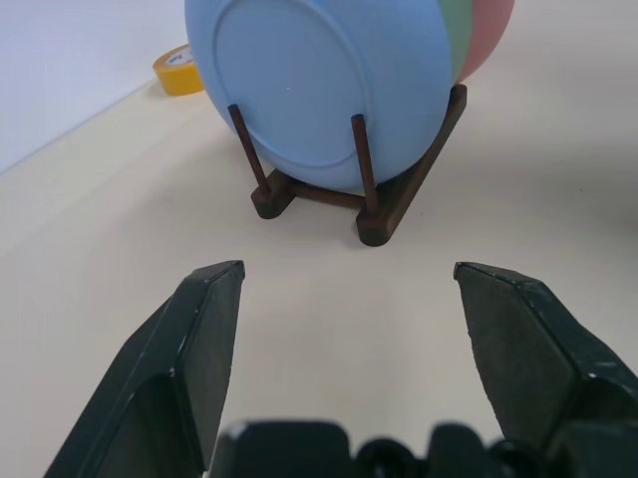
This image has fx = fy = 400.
> Is the surface at (400, 236) nearer the camera than the surface at (31, 150), or is it the reverse? Answer in a sentence.
Of the surface at (400, 236) and the surface at (31, 150), nearest the camera position is the surface at (400, 236).
> How far from the camera would you say the surface at (514, 315) is? Answer in a sentence.
In this image, the depth of the surface at (514, 315) is roughly 0.075 m.
> Could you figure out which of the surface at (156, 337) and the surface at (257, 130) is farther away? Answer in a sentence.
Of the surface at (156, 337) and the surface at (257, 130), the one sitting further away is the surface at (257, 130).
> Which of the surface at (439, 203) and the surface at (348, 36) is the camera farther from? Answer in a sentence.
Between the surface at (439, 203) and the surface at (348, 36), the object deeper in the scene is the surface at (439, 203).
> In the actual world, the surface at (400, 236) is how far from the surface at (348, 36)? Answer in a sentence.
As the crow flies, the surface at (400, 236) to the surface at (348, 36) is 0.130 m.
> If I drew a straight line from the surface at (257, 130) to the surface at (156, 337), how long would it be? Answer in a sentence.
The Euclidean distance from the surface at (257, 130) to the surface at (156, 337) measures 0.228 m.
